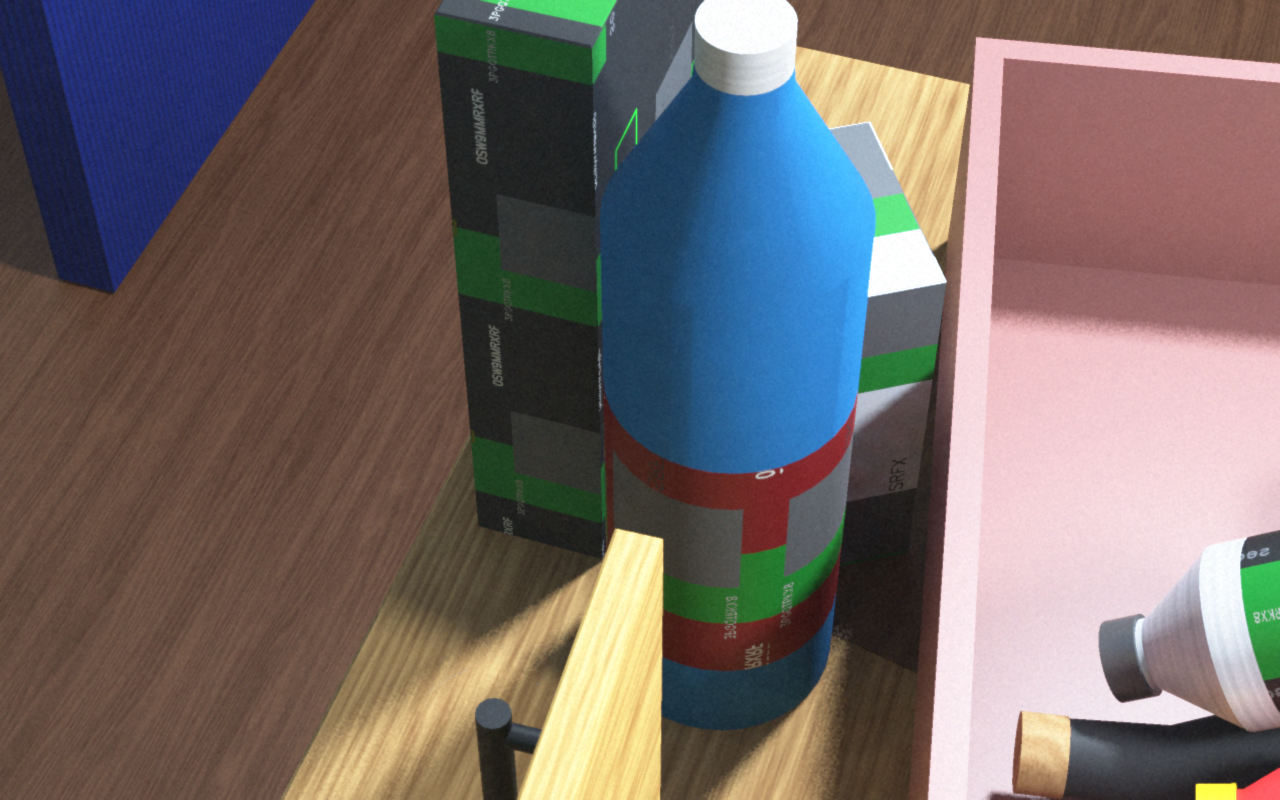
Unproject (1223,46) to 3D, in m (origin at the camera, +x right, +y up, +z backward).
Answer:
(0.577, 0.350, -2.259)

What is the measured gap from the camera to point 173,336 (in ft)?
6.568

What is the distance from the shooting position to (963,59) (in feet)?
7.369

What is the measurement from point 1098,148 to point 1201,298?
0.092 meters

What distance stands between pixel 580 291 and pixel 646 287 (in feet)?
0.357

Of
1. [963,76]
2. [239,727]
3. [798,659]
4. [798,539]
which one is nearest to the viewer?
[798,539]

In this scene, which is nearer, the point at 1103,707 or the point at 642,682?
the point at 642,682

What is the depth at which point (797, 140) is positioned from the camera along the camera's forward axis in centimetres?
68.8

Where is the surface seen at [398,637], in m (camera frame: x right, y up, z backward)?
(-0.096, -0.094, -0.905)

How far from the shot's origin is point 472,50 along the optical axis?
2.444 feet

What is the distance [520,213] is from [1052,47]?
281 millimetres

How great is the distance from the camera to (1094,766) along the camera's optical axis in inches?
32.04

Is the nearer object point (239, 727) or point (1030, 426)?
point (1030, 426)

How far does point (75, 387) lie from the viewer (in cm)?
196.3

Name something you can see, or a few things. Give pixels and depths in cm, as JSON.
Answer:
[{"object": "box", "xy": [538, 233], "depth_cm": 79.9}]

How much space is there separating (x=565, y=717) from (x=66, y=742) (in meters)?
1.212

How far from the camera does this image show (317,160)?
7.056 feet

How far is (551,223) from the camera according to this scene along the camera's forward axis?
793 millimetres
